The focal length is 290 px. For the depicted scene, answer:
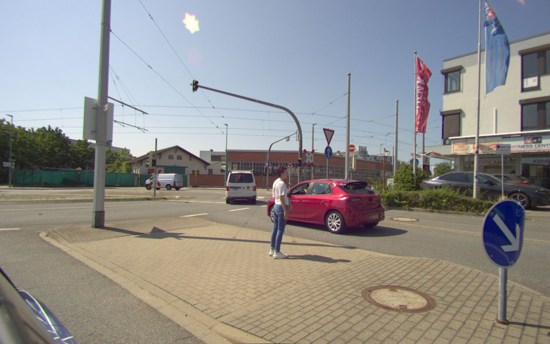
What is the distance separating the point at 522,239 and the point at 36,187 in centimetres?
4884

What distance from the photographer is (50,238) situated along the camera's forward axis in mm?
7279

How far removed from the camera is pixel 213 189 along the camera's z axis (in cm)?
4256

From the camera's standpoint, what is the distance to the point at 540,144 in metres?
17.4

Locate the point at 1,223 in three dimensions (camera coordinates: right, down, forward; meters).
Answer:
(-9.51, 1.80, 10.08)

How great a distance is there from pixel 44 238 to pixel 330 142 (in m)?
10.8

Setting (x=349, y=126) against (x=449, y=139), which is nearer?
(x=349, y=126)

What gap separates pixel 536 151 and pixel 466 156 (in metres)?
5.12

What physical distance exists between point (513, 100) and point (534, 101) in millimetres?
1218

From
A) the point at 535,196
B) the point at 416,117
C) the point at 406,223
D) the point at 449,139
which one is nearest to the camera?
the point at 406,223

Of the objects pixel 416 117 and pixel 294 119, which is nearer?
pixel 416 117

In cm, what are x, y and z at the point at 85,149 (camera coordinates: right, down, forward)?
(-4645, -516, 7169)

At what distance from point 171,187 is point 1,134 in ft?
121

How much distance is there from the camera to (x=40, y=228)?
9502mm

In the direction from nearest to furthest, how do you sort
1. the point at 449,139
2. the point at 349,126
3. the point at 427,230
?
the point at 427,230
the point at 349,126
the point at 449,139

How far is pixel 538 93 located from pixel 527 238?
60.1ft

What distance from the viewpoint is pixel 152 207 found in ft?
51.8

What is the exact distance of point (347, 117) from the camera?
18818 mm

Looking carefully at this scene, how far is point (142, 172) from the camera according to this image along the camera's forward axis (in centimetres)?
5245

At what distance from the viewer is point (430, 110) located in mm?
15270

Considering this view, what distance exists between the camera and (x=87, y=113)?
27.0 ft

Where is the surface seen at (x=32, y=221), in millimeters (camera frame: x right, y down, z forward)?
(-8897, 1817, 10663)

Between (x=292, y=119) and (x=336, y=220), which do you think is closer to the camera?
(x=336, y=220)
